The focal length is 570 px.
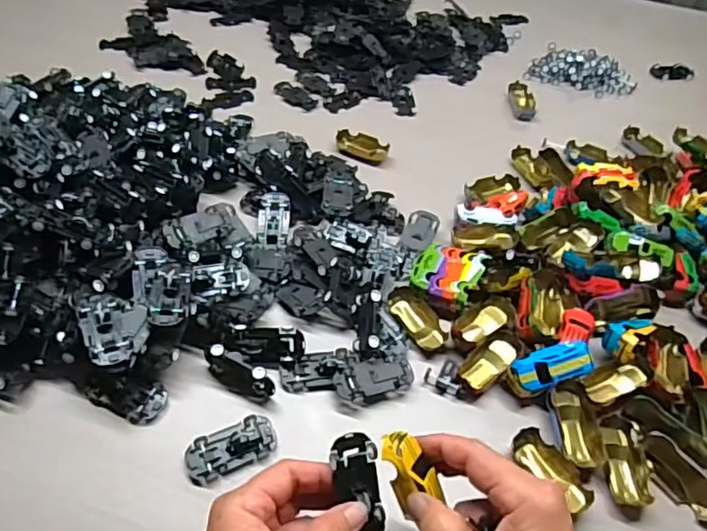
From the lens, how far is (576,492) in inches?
16.67

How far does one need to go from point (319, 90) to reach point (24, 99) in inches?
13.67

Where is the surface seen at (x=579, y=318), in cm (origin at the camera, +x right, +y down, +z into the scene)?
(19.5, 4.5, 49.7)

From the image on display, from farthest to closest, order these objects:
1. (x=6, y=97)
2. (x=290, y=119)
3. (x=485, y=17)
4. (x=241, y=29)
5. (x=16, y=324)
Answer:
(x=485, y=17) > (x=241, y=29) > (x=290, y=119) > (x=6, y=97) > (x=16, y=324)

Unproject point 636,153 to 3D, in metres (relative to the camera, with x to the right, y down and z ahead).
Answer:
(0.354, -0.141, 0.710)

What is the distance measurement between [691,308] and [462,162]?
28.4 centimetres

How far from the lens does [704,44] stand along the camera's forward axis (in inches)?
35.44

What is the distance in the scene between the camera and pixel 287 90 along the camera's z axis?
0.731 m

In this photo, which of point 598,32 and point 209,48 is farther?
point 598,32

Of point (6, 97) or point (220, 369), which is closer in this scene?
point (220, 369)

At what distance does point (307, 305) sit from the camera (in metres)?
0.497

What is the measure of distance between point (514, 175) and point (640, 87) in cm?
33.3

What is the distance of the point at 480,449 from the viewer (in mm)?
331

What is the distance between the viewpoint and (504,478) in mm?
311

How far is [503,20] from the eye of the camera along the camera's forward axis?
93.2cm

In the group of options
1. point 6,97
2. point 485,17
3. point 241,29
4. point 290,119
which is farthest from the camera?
point 485,17

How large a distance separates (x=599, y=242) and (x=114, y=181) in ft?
1.563

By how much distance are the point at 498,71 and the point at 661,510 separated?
0.606 m

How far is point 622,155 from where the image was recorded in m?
0.683

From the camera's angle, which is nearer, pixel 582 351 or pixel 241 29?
pixel 582 351

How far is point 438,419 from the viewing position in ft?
1.488

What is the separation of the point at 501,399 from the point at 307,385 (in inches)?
6.35

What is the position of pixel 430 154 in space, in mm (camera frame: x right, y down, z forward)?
(93, -136, 684)
